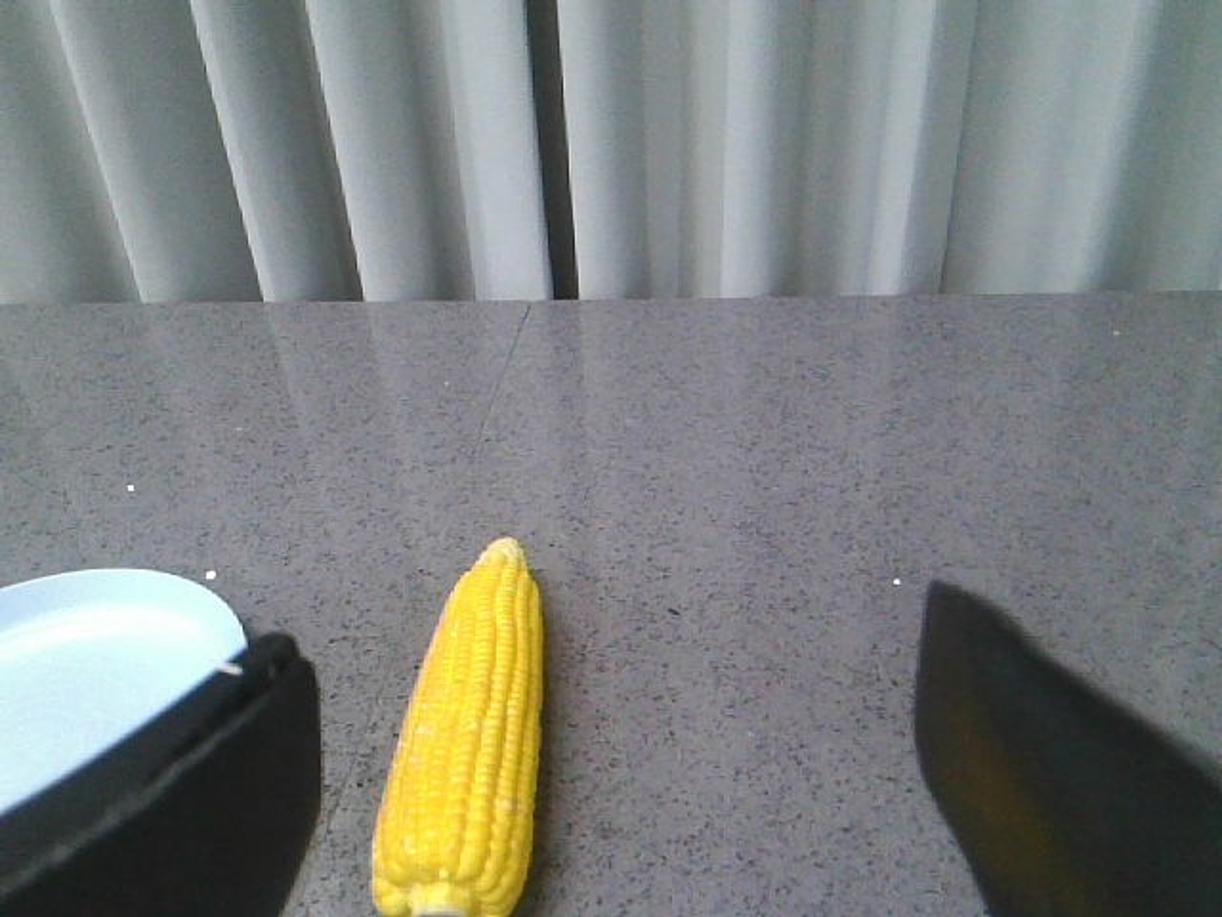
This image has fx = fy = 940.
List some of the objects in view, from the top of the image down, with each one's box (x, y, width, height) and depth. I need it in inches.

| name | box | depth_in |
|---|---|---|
| white curtain | [0, 0, 1222, 302] | 28.6 |
| yellow corn cob | [372, 537, 170, 380] | 11.4 |
| white plate | [0, 569, 246, 245] | 16.6 |

